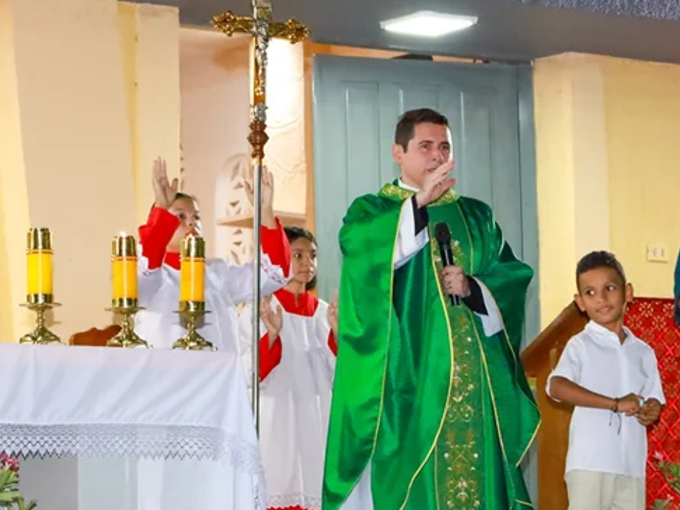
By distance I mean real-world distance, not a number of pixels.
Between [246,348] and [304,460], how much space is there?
562 mm

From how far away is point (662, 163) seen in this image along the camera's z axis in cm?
1136

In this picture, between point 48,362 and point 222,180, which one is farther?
point 222,180

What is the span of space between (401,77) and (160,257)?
112 inches

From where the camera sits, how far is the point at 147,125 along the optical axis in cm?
961

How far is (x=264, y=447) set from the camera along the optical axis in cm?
870

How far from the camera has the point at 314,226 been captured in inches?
417

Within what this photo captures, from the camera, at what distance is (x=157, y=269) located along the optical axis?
27.4ft

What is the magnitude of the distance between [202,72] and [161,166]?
6587 millimetres

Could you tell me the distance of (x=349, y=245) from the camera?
293 inches

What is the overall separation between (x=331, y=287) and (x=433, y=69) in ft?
4.55

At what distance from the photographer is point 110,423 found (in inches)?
247

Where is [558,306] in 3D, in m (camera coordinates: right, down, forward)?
(1.21, 0.28, 11.01)

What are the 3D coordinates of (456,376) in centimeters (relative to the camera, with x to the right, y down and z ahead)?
(43, 45, 740)

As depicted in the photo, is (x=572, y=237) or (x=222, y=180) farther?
(x=222, y=180)

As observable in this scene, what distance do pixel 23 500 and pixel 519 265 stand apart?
7.58 ft

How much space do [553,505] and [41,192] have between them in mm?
2797

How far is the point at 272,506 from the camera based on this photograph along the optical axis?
865 centimetres

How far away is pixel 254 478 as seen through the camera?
6452 millimetres

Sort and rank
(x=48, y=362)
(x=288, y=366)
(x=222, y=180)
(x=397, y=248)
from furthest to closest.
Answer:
1. (x=222, y=180)
2. (x=288, y=366)
3. (x=397, y=248)
4. (x=48, y=362)

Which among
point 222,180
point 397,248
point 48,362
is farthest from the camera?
point 222,180

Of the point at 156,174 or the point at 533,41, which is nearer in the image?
the point at 156,174

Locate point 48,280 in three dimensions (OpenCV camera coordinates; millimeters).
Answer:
(-946, 84, 6371)
